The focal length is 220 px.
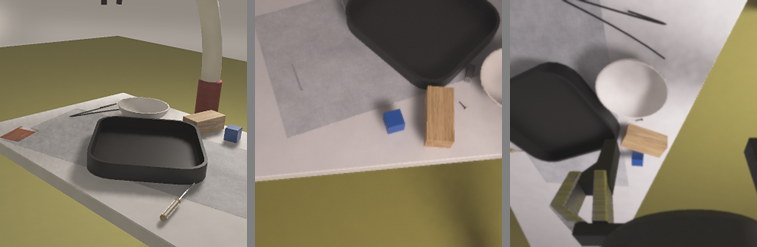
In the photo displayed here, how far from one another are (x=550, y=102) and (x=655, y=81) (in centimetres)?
25.6

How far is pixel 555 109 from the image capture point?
565 mm

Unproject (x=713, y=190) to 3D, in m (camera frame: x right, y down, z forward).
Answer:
(0.790, 0.658, 2.123)

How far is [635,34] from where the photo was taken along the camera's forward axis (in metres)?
0.402

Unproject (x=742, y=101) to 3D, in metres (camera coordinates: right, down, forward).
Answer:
(0.666, -0.136, 1.299)

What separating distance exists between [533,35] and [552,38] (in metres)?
0.034

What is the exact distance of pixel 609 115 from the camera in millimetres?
540

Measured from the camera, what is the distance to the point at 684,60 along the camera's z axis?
42.5 centimetres

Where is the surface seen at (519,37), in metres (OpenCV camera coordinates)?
(-0.205, -0.158, 0.439)

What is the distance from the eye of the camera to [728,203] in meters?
2.294

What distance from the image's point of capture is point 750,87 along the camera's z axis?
122.0 cm

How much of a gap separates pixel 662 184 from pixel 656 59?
1.857m

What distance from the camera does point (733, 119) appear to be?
141.7 cm

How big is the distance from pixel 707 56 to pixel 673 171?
5.391 feet

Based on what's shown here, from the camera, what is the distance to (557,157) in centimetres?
67.9

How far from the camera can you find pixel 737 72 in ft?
3.817
